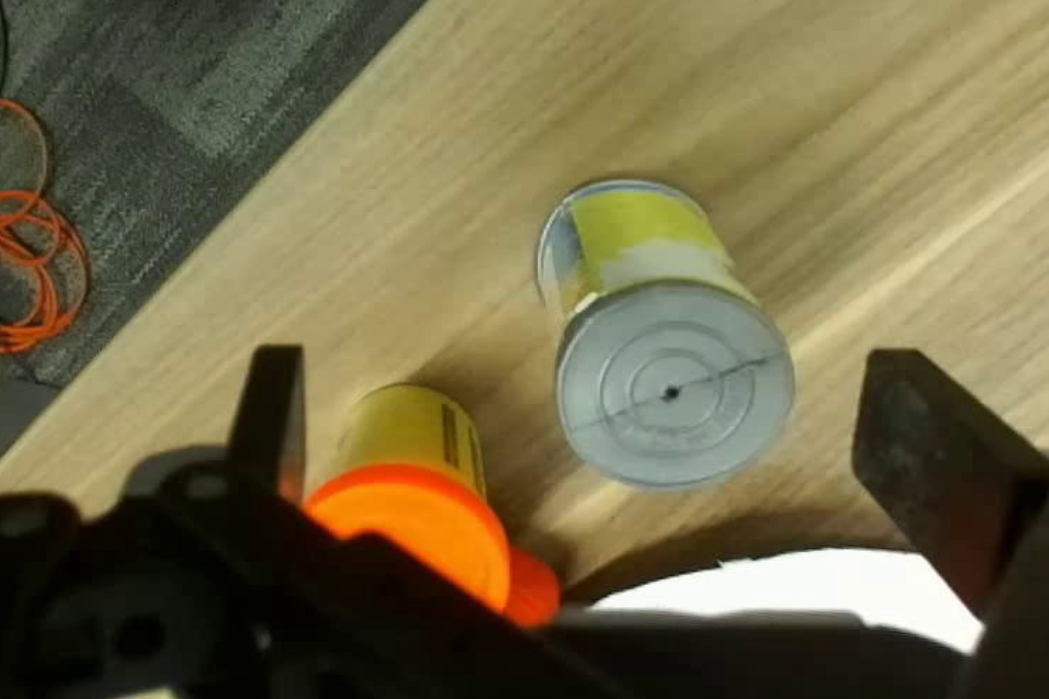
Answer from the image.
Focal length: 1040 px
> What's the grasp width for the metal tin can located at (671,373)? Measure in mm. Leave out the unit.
38
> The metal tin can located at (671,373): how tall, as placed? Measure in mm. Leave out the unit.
66
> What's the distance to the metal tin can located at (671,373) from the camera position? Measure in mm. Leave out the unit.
197
